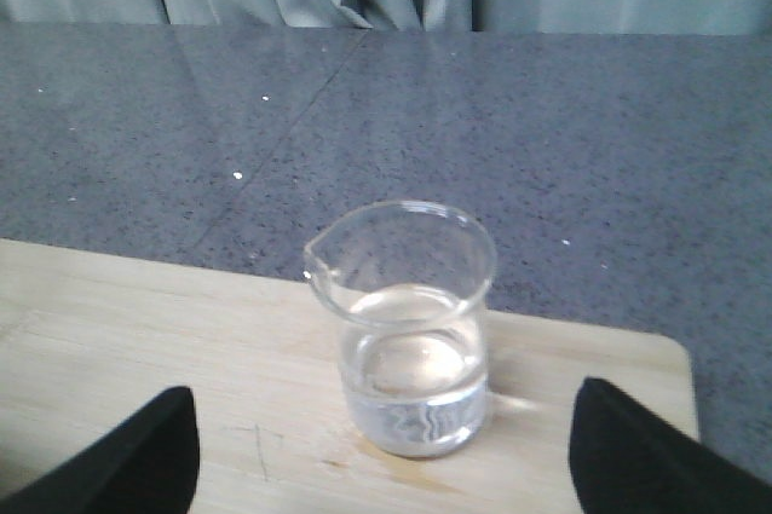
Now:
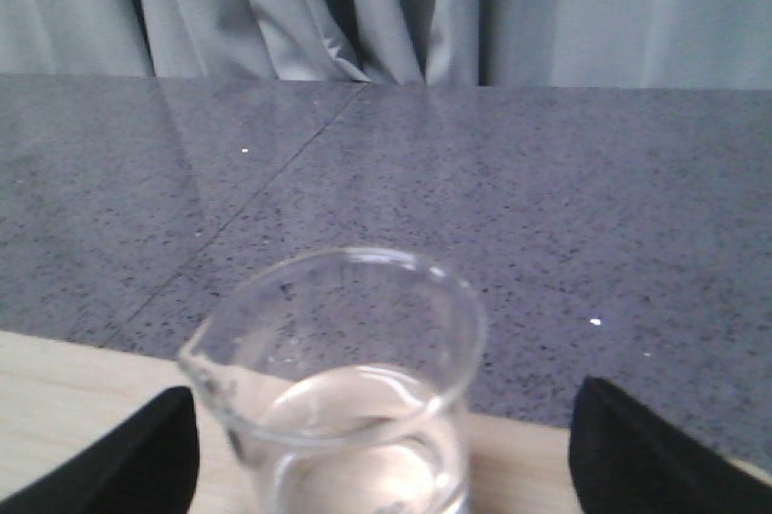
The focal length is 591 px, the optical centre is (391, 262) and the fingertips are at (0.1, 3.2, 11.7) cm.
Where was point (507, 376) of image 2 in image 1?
[497, 284]
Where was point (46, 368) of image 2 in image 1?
[148, 281]
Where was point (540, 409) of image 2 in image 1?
[521, 307]
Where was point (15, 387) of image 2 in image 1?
[127, 294]
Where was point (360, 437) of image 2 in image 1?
[413, 328]
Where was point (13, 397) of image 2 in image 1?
[128, 301]
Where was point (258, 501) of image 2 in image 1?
[345, 364]
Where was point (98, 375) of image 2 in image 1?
[188, 284]
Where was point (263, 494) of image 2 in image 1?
[348, 360]
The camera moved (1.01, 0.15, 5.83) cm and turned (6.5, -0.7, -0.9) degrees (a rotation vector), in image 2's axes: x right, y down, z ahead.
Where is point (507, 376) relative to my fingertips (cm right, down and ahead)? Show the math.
Same point in image 1: (497, 284)
Lens distortion: small
With the camera's turn undone = (497, 284) rotated by (-6.5, 0.7, 0.9) degrees = (505, 354)
Disparity in y = 354 - 376 = -22 px
Pixels from centre = 354 - 262 = 92 px
Depth = (focal length * move down - pixels from centre * move ahead) / disparity = (591 * 0.15 - 92 * 5.83) / (-22) = (88.65 - 536.36) / (-22) = -447.71 / (-22) = 20.4 cm
Right of the camera = (x - centre x) * depth / focal length = (507 - 391) * 20.4 / 591 = 4.0 cm
Down from the camera = (y - centre y) * depth / focal length = (376 - 262) * 20.4 / 591 = 3.9 cm
From the fingertips = (right, down, depth) - fingertips = (4.0, 3.9, 20.4) - (0.1, 3.2, 11.7) = (3.9, 0.7, 8.7) cm
Between the fingers? no
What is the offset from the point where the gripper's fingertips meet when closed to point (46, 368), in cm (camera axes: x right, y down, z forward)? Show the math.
Same point in image 1: (148, 281)
Lens distortion: small
With the camera's turn undone = (148, 281) rotated by (-6.5, 0.7, 0.9) degrees = (153, 345)
Disparity in x = 153 - 46 = 107 px
Pixels from centre = 153 - 391 = -238 px
Depth = (focal length * move right - pixels from centre * move ahead) / disparity = (591 * 1.01 - (-238) * 5.83) / 107 = (596.91 - (-1387.54)) / 107 = 1984.45 / 107 = 18.5 cm
Right of the camera ~ -10.6 cm
Down from the camera ~ 3.3 cm
From the fingertips = (right, down, depth) - fingertips = (-10.6, 3.3, 18.5) - (0.1, 3.2, 11.7) = (-10.7, 0.1, 6.8) cm
Between the fingers? no
